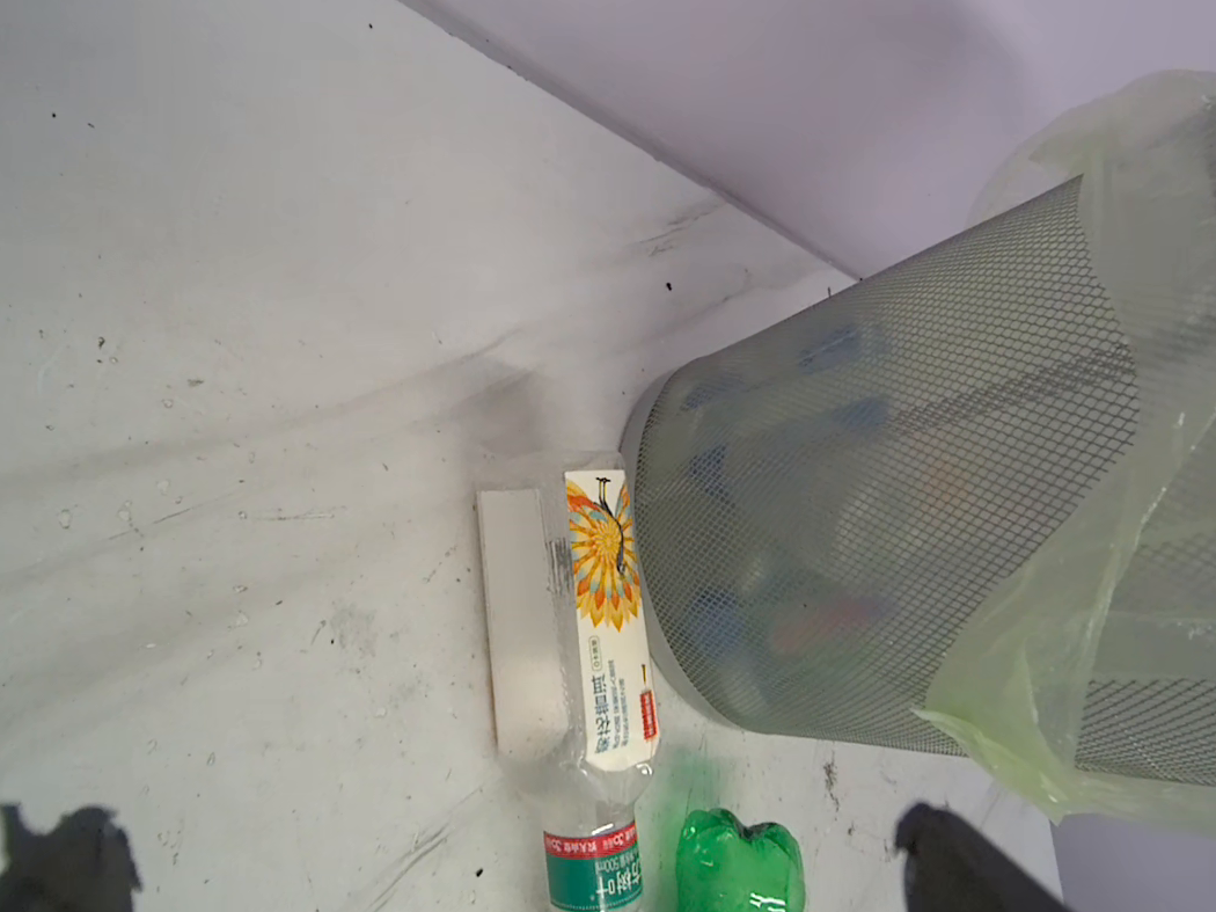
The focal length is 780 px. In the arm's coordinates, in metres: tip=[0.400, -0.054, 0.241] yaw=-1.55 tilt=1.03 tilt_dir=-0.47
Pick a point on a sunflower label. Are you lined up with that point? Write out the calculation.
Sunflower label: at (615, 699)
Going straight down, the gripper lands at: (103, 788)
Offset right in the picture ≈ 0.174 m
Offset up in the picture ≈ 0.028 m
Picture right, in the arm's axes = (cos(yaw), sin(yaw)) = (cos(-1.55), sin(-1.55)) = (0.021, -1.000)
Picture up, in the arm's axes = (-sin(yaw), cos(yaw)) = (1.000, 0.021)
Move = offset right × picture right + offset up × picture up = 0.174 × (0.021, -1.000) + 0.028 × (1.000, 0.021) = (0.032, -0.173) m
Target = tip + move = (0.400, -0.054) + (0.032, -0.173) = (0.432, -0.227) m
Distance to move = √(0.032² + (-0.173)²) = 0.176 m
Lined up (within 0.02 m)? 0.176 ≥ 0.02, so no
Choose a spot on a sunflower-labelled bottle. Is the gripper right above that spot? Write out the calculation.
Sunflower-labelled bottle: at (561, 578)
Going straight down, the gripper lands at: (103, 788)
Offset right in the picture ≈ 0.151 m
Offset up in the picture ≈ 0.073 m
Picture right, in the arm's axes = (cos(yaw), sin(yaw)) = (cos(-1.55), sin(-1.55)) = (0.021, -1.000)
Picture up, in the arm's axes = (-sin(yaw), cos(yaw)) = (1.000, 0.021)
Move = offset right × picture right + offset up × picture up = 0.151 × (0.021, -1.000) + 0.073 × (1.000, 0.021) = (0.076, -0.149) m
Target = tip + move = (0.400, -0.054) + (0.076, -0.149) = (0.476, -0.203) m
Distance to move = √(0.076² + (-0.149)²) = 0.167 m
Lined up (within 0.02 m)? 0.167 ≥ 0.02, so no
